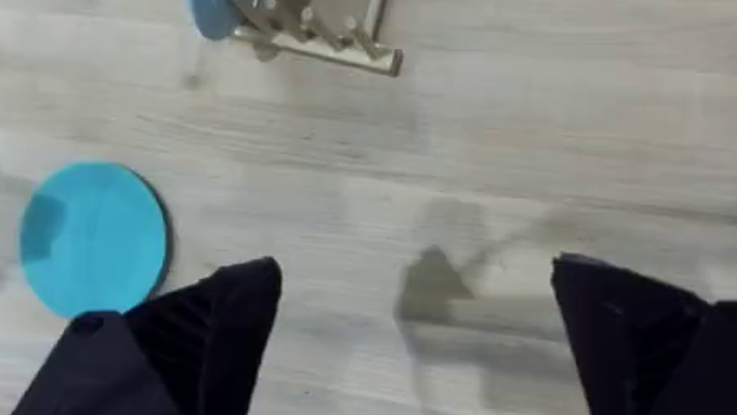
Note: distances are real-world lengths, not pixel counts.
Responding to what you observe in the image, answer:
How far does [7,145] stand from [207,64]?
6.63 inches

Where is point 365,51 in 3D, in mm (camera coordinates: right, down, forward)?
(-1, -99, 386)

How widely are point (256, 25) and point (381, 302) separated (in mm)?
199

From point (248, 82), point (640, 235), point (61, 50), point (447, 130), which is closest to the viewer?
point (640, 235)

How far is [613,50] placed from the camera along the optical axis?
14.61 inches

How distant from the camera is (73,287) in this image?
445mm

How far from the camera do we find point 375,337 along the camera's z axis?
397mm

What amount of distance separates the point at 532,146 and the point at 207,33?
208mm

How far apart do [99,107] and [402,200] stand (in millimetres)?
234

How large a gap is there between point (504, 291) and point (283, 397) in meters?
0.167

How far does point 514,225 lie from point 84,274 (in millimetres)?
305

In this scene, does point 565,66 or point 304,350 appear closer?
point 565,66

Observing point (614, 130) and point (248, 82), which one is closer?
point (614, 130)

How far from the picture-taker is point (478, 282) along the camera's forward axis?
15.09 inches

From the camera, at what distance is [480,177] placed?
387mm

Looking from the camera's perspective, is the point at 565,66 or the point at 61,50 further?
the point at 61,50

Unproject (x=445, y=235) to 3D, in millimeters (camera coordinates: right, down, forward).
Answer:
(51, 18, 390)

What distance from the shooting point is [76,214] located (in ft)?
1.471

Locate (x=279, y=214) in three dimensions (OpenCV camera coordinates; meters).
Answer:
(-0.060, 0.005, 0.417)

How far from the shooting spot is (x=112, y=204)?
44.2 centimetres

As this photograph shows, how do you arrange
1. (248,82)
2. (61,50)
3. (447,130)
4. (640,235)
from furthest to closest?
1. (61,50)
2. (248,82)
3. (447,130)
4. (640,235)

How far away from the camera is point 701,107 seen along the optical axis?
1.171ft

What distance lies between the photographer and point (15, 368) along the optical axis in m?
0.459
